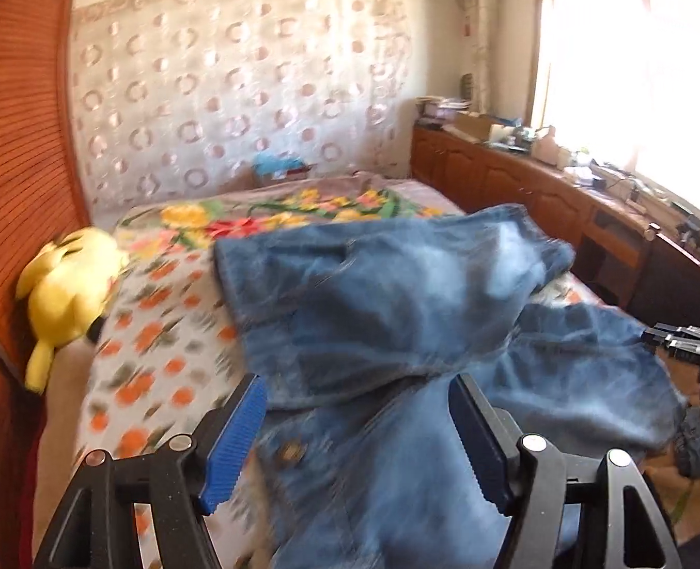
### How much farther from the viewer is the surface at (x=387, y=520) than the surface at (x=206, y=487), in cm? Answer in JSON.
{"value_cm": 7.5}

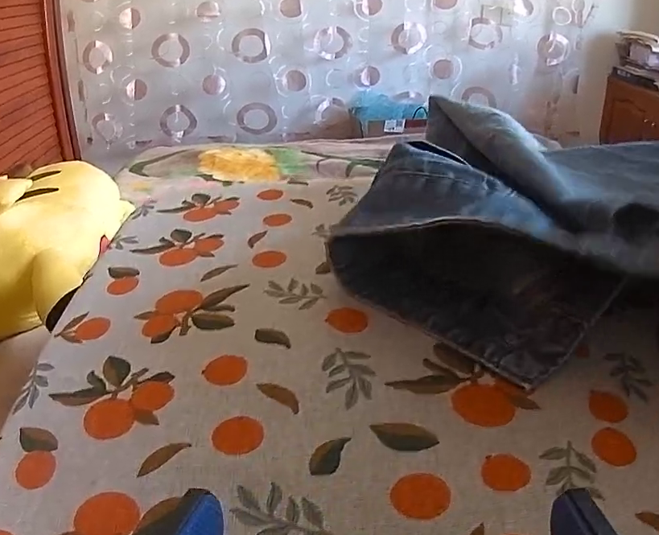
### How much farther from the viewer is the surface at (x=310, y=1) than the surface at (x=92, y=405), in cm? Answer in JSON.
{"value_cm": 150.8}

